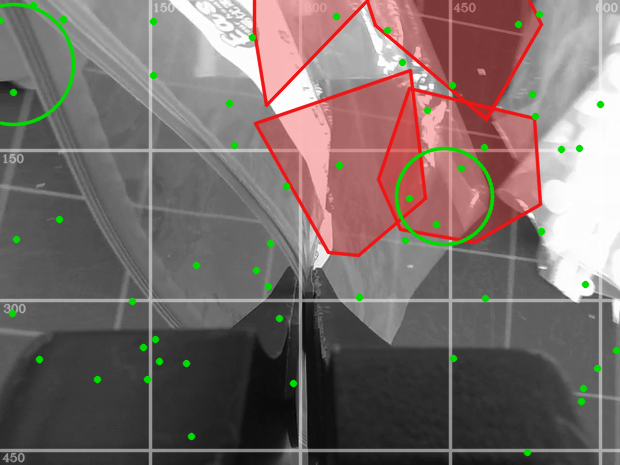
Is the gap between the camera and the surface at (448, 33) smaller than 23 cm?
No.
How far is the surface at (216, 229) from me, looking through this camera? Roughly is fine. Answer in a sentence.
The z-distance from the camera to the surface at (216, 229) is 31 cm.
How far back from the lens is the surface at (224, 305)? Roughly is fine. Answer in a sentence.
The range from the camera to the surface at (224, 305) is 30 cm.
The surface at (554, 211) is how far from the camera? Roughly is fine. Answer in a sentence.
In camera coordinates, the surface at (554, 211) has a depth of 30 cm.
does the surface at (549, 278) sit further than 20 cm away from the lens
Yes.
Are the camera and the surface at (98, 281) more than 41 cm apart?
No.
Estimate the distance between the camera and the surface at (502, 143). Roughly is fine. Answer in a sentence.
From the viewpoint of this photo, the surface at (502, 143) is 34 cm away.
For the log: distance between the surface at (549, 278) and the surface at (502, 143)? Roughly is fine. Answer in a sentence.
The estimated distance from the surface at (502, 143) to the surface at (549, 278) is 13 cm.
